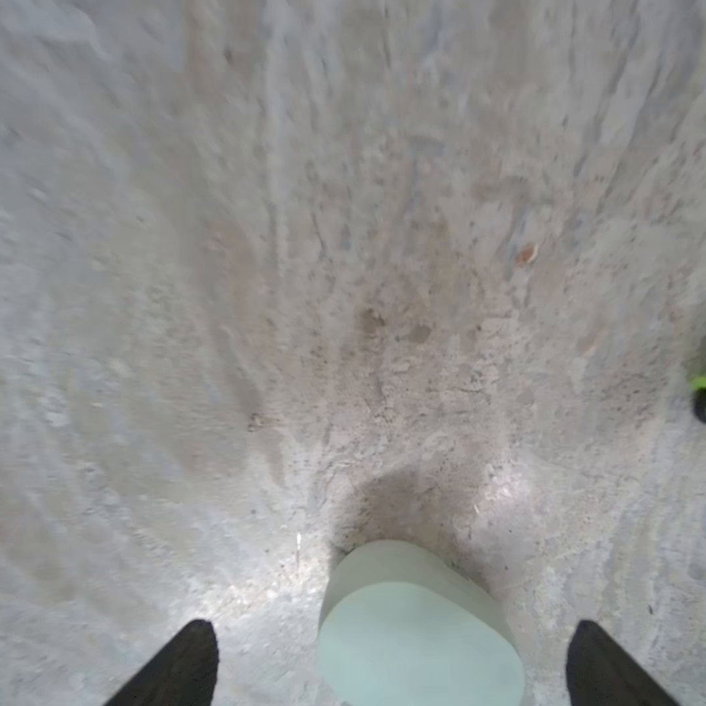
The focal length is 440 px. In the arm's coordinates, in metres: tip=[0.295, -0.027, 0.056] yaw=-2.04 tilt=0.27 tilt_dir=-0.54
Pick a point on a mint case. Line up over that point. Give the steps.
Mint case: pixel (417, 660)
Where the gripper would land: (387, 586)
Offset right in the image ≈ 0.008 m
Offset up in the image ≈ -0.020 m
Image right, in the arm's axes = (cos(yaw), sin(yaw)) = (cos(-2.04), sin(-2.04)) = (-0.452, -0.892)
Image up, in the arm's axes = (-sin(yaw), cos(yaw)) = (0.892, -0.452)
Move = offset right * image right + offset up * image up = 0.008 * (-0.452, -0.892) + (-0.020) * (0.892, -0.452) = (-0.021, 0.002) m
Goal = tip + move = (0.295, -0.027) + (-0.021, 0.002) = (0.274, -0.025) m
Length of the move = sqrt((-0.021)^2 + 0.002^2) = 0.021 m
Lined up before the move (within 0.02 m)? 0.021 >= 0.02, so no
